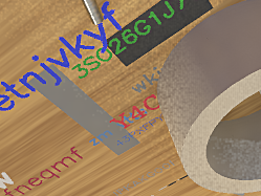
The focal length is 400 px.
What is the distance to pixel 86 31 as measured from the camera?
0.665ft

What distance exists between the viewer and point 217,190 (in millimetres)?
237

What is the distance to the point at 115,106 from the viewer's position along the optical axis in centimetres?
24.2

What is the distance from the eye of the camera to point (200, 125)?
0.639 ft

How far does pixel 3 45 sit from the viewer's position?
0.197 meters

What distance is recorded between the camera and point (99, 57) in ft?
0.705

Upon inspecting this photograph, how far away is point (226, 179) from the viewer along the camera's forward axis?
0.231 m
